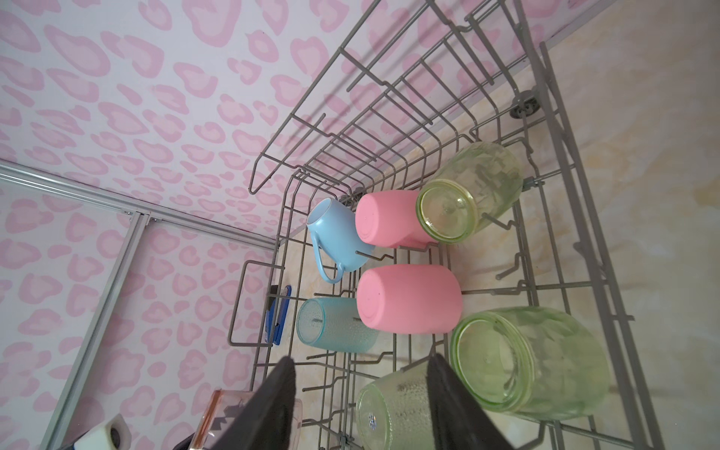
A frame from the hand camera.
Q: If the arm drove the camera straight at either of the cup or the blue mug at the same speed, which would leave more time to stop before impact?
A: The blue mug.
Q: Would the cup need a longer hook than the blue mug to pull it in to the camera?
A: No.
Q: If the items were numbered upward starting from the bottom of the picture, which of the cup or the blue mug gets the smaller number?
A: The cup.
Q: If rows were numbered upward starting from the bottom edge, which of the cup or the blue mug would be in a lower-numbered row?
A: The cup.
